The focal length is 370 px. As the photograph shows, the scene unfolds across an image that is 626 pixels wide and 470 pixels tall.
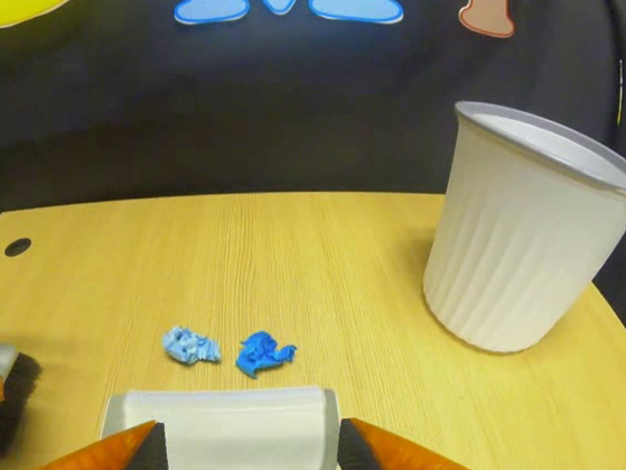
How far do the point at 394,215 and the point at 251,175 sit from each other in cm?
23.5

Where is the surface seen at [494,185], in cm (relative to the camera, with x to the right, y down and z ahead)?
(13.5, -4.4, 24.0)

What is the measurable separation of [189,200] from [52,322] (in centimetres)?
31.5

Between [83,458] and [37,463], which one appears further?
[37,463]

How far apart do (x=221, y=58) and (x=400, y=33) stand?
25.9cm

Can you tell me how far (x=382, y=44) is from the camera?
444mm

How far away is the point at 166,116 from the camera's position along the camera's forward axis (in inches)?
18.43

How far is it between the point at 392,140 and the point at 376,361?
0.388m

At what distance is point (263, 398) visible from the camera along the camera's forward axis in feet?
0.847

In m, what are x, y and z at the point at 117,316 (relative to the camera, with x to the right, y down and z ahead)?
(-0.207, 0.096, 0.329)

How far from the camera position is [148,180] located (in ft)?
1.743

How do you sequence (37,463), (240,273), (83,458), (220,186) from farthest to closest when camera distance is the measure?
(220,186), (240,273), (37,463), (83,458)

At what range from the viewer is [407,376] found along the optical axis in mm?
301

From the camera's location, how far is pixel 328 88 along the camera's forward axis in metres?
0.481

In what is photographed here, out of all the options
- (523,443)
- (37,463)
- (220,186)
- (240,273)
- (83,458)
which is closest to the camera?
(83,458)

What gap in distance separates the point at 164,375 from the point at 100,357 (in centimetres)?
7.3

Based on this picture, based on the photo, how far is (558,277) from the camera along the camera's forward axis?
237mm

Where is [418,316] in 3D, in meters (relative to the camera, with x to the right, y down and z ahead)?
(0.117, 0.097, 0.369)

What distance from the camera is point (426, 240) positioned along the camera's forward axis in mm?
496

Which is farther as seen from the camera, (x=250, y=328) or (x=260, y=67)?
(x=260, y=67)

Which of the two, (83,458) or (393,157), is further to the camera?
(393,157)

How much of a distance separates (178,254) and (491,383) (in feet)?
1.316

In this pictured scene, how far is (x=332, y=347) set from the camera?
32.8cm
